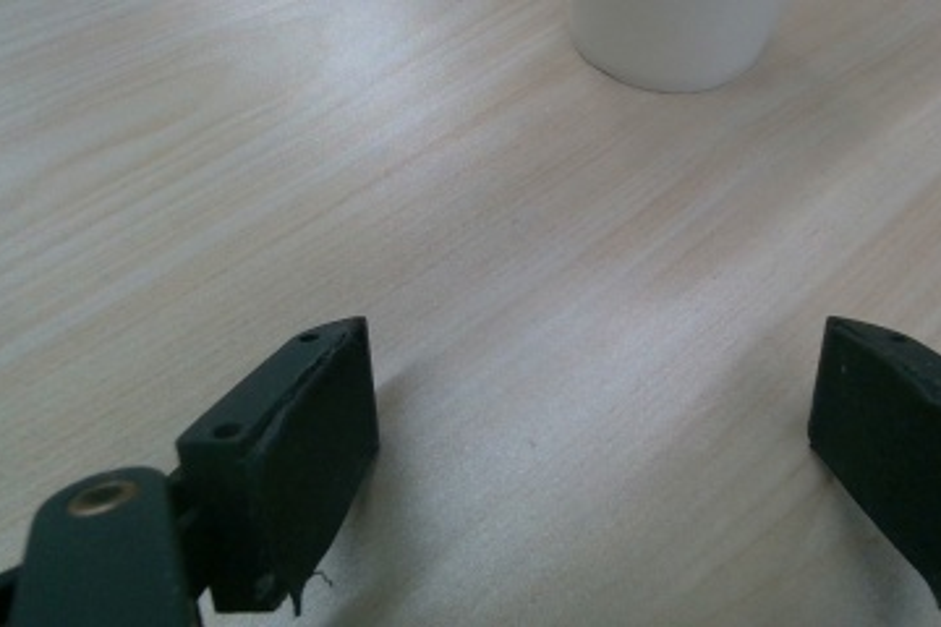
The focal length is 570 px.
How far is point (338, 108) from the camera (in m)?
0.15
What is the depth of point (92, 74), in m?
0.15
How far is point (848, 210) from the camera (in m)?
0.14
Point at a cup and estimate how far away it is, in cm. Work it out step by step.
Pixel: (667, 45)
Edges: (576, 45), (764, 45)
Size in pixels = 764 − 576 = 188 px
Real size ≈ 5.0 cm
Distance from the camera = focal length × real size ÷ size in pixels = 570 × 5.0 ÷ 188 = 15.2 cm
